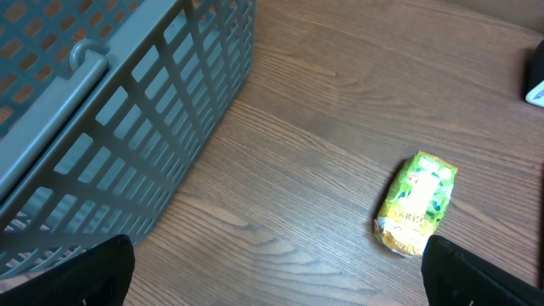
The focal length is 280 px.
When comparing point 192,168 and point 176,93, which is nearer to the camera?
point 176,93

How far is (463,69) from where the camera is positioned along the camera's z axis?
1.530ft

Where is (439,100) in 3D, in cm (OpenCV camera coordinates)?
(27.0, -8.6, 44.4)

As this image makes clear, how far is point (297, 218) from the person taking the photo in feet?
1.238

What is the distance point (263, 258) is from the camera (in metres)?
0.359

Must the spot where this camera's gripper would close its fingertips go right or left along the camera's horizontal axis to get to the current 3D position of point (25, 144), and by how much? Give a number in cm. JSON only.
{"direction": "left", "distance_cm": 11.2}

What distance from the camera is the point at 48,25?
1.030 feet

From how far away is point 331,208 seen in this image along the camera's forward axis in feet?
1.254

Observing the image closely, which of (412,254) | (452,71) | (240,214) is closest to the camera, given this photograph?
(412,254)

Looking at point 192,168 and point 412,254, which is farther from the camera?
point 192,168

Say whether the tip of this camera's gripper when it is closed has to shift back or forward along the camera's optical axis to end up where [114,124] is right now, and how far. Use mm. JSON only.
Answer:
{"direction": "forward", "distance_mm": 82}

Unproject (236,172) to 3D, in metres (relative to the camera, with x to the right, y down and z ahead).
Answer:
(-0.053, 0.026, 0.400)

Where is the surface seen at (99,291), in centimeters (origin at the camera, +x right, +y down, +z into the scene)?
(-5.1, 4.0, 8.0)

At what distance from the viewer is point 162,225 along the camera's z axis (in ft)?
1.224

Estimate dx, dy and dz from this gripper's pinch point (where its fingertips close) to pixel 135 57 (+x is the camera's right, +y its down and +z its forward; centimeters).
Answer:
(-7.7, -8.8, 5.9)

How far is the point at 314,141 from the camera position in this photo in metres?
0.417

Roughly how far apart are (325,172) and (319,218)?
0.067 meters

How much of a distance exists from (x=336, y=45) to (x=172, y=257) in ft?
1.392

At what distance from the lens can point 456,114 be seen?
1.430 feet

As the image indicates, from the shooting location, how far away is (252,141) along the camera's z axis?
417mm

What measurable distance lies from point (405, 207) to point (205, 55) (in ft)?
0.970

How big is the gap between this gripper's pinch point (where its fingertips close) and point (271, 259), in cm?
28.3

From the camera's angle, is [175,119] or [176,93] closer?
[176,93]

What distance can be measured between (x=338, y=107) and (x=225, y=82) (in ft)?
0.627

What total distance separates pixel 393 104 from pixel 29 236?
1.494ft

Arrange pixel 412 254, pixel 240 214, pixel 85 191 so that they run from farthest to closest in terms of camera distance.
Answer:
pixel 240 214 → pixel 412 254 → pixel 85 191

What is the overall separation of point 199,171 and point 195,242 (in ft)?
0.325
